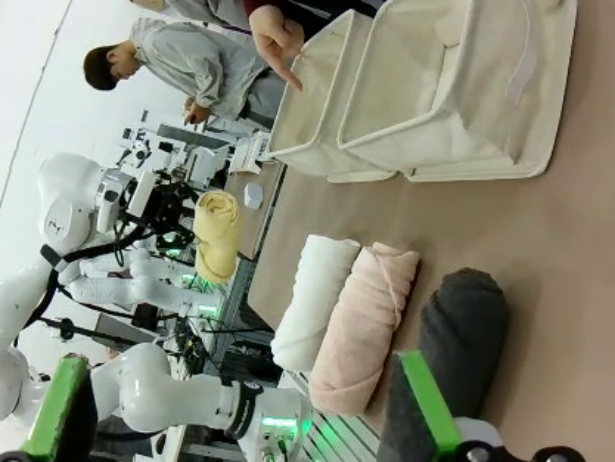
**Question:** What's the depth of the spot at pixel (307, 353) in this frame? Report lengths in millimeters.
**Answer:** 785

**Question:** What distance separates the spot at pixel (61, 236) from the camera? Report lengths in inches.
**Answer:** 37

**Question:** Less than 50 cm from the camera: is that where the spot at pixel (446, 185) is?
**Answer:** No

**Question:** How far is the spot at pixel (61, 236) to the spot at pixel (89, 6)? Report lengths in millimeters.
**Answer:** 4728

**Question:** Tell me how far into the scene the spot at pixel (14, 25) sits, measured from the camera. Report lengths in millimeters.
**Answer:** 4456

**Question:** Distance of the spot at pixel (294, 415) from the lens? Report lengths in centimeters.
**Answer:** 110

